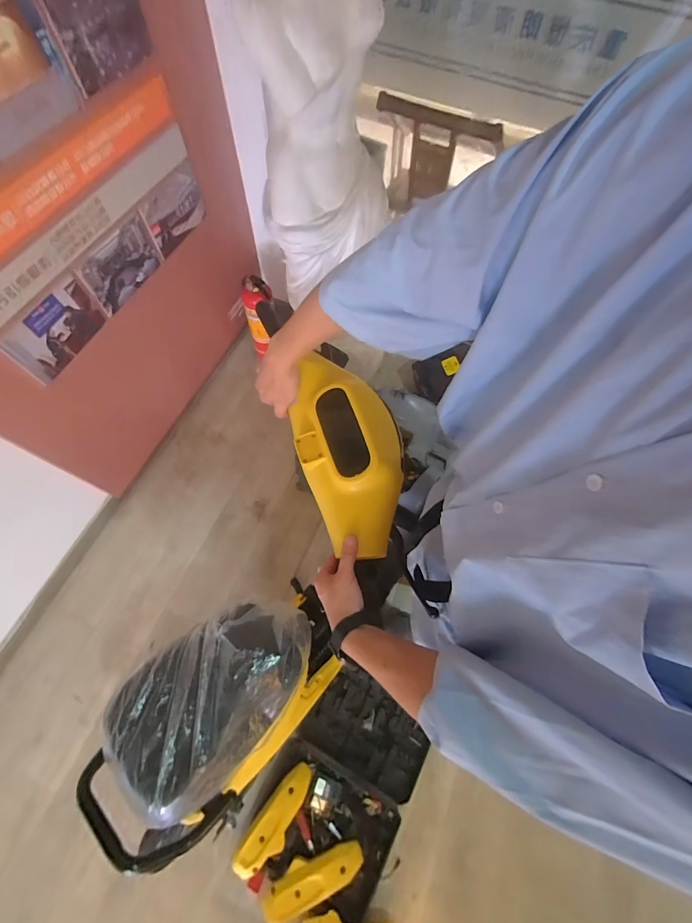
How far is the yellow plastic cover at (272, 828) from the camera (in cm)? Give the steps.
Edge pixels: (308, 764), (242, 880)
True span ~ 40.5 cm
Span in the image = sqrt((308 - 242)**2 + (880 - 764)**2) = 133 px
Focal length ~ 360 px
Depth = focal length * true span / span in the image = 360 * 40.5 / 133 = 109.6 cm
